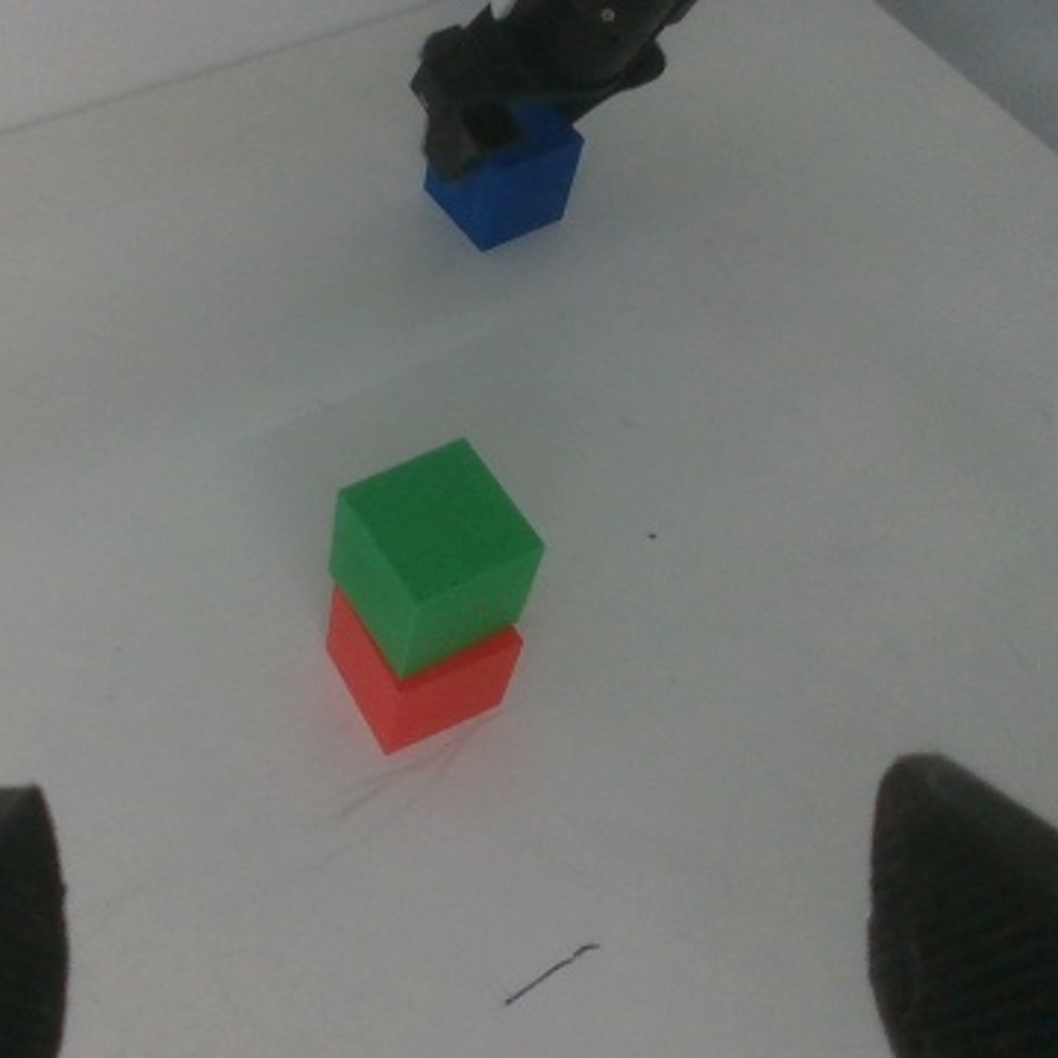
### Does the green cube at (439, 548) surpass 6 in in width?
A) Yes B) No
B

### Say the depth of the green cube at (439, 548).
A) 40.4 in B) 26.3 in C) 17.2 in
C

